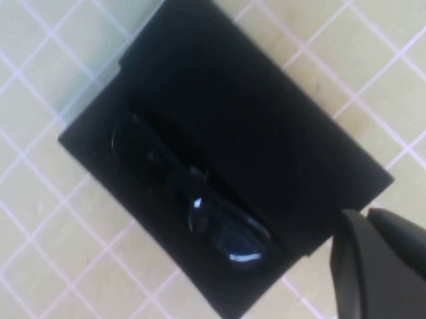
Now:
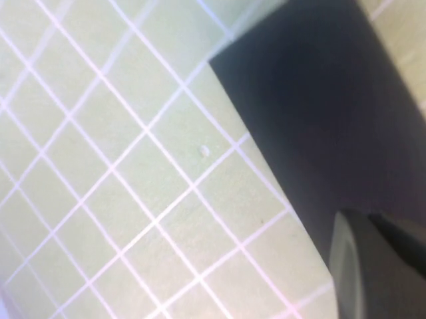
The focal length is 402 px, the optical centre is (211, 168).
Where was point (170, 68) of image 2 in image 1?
[9, 143]
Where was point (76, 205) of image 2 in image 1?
out of view
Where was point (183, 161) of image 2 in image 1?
[21, 217]
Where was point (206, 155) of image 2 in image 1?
[41, 210]
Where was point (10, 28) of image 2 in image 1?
out of view
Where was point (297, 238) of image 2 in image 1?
[115, 271]
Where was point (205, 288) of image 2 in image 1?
out of view
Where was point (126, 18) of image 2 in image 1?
out of view
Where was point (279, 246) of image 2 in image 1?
[102, 280]
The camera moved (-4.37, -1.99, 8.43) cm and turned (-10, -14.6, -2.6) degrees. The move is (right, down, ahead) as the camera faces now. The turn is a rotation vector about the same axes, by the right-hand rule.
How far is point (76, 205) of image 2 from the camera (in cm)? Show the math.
Same point in image 1: out of view, so can't triangulate
Depth ≈ 29.8 cm
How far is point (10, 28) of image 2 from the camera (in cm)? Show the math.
Same point in image 1: out of view, so can't triangulate
Depth ≈ 29.1 cm
